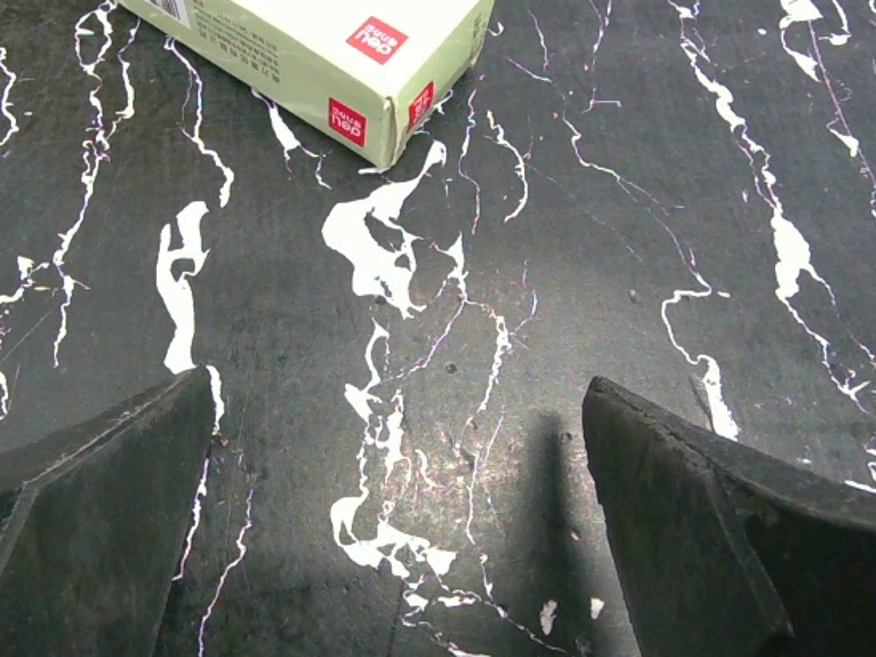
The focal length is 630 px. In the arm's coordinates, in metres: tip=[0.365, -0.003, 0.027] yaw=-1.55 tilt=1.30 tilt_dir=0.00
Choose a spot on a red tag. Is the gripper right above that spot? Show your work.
Red tag: at (374, 39)
Where the gripper would land: (386, 402)
Error right in the picture ≈ -0.007 m
Error up in the picture ≈ 0.086 m
Picture right, in the arm's axes = (cos(yaw), sin(yaw)) = (cos(-1.55), sin(-1.55)) = (0.021, -1.000)
Picture up, in the arm's axes = (-sin(yaw), cos(yaw)) = (1.000, 0.021)
Move = error right × picture right + error up × picture up = -0.007 × (0.021, -1.000) + 0.086 × (1.000, 0.021) = (0.086, 0.009) m
Goal = tip + move = (0.365, -0.003) + (0.086, 0.009) = (0.451, 0.006) m
Distance to move = √(0.086² + 0.009²) = 0.086 m
Lined up (within 0.02 m)? 0.086 ≥ 0.02, so no
